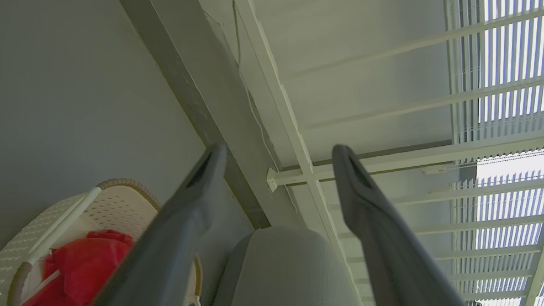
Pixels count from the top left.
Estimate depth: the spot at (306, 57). Roughly 39 in.
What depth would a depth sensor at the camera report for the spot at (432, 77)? Roughly 38 in.
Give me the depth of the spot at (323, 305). Roughly 24 in.
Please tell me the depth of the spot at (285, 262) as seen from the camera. Roughly 27 in.
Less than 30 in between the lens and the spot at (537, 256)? No.
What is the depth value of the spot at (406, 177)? Roughly 45 in.
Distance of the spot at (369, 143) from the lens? Roughly 46 in.
